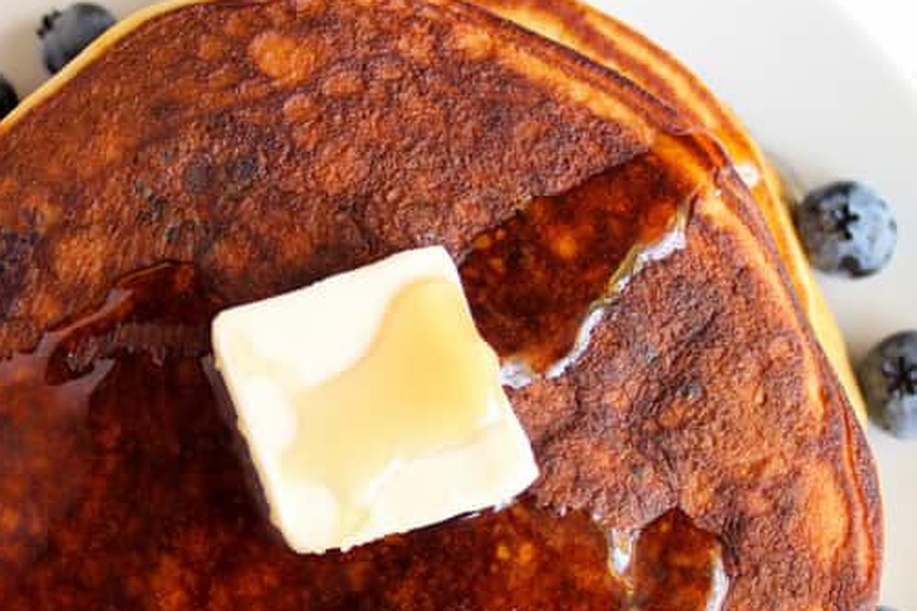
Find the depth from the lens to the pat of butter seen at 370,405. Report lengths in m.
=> Approximately 0.338 metres
